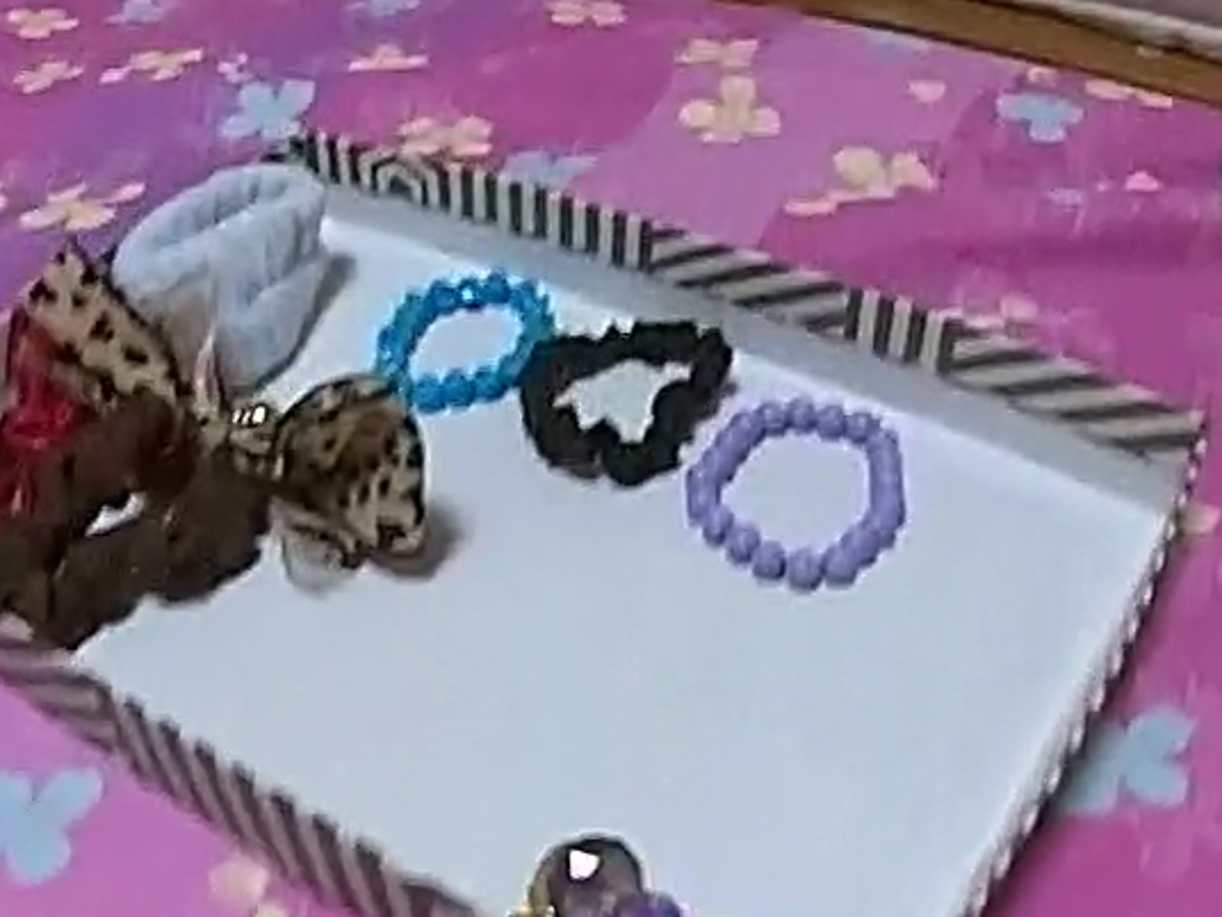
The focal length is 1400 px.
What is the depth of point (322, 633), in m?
0.352
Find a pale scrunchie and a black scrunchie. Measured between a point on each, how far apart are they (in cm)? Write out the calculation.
Pale scrunchie: pixel (224, 263), depth ≈ 40.5 cm
Black scrunchie: pixel (680, 347), depth ≈ 42.1 cm
Difference across the image ≈ 14.1 cm
Depth difference = 42.1 - 40.5 = 1.6 cm
Total distance = √(difference across the image² + depth difference²) = √(14.1² + 1.6²) = 14.2 cm
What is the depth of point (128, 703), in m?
0.287
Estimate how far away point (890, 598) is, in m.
0.354
